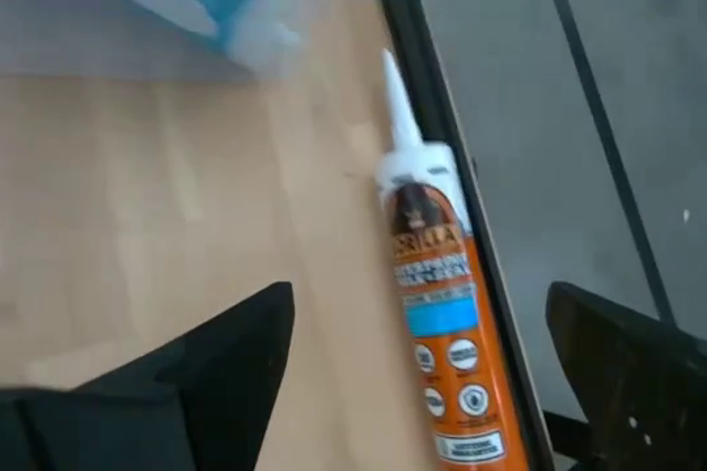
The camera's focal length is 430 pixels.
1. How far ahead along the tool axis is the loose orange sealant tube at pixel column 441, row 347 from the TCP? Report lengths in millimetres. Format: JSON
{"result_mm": 98}
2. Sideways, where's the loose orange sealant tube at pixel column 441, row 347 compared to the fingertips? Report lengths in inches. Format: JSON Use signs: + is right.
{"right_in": 1.0}
